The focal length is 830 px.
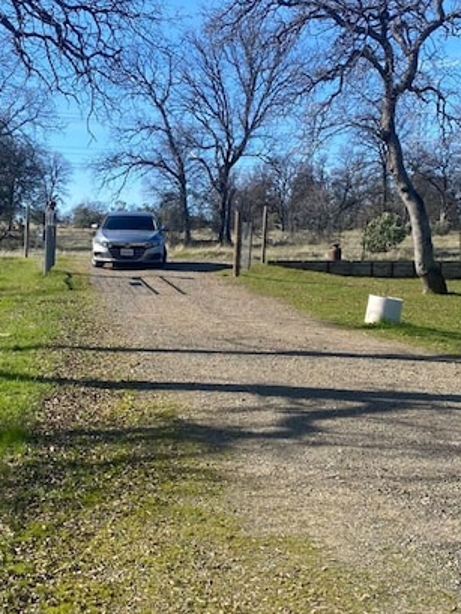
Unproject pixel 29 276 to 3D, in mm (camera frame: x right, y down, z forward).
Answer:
(-5533, -831, 22439)

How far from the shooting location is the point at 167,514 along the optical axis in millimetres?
4903

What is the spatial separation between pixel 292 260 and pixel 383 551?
30.9 m

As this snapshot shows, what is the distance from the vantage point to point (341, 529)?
4.76 metres

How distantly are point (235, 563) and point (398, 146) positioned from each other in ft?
60.2

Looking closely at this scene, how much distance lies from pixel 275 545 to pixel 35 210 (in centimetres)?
5842

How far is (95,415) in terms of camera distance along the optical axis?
7.25 metres

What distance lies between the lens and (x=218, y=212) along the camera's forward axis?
5805 cm

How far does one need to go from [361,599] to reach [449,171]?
2347 inches

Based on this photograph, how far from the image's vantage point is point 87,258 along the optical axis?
3212 centimetres

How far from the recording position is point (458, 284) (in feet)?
93.5

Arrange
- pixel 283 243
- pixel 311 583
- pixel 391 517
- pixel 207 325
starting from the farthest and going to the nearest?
pixel 283 243 > pixel 207 325 > pixel 391 517 > pixel 311 583

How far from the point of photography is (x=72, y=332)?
12.0 meters

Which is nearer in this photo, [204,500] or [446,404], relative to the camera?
[204,500]

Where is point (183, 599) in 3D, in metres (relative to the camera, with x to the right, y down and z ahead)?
(-0.22, 1.34, 3.78)

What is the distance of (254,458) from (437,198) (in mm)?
70536

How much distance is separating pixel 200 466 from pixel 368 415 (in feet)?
7.45

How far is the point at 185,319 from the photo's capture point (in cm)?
1426

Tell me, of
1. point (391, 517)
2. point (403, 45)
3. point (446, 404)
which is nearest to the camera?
point (391, 517)

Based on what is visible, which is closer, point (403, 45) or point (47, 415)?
point (47, 415)

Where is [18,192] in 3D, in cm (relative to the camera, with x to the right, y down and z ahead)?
(-1621, -875, 6251)

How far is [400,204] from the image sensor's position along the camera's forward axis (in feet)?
240

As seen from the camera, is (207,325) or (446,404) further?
(207,325)
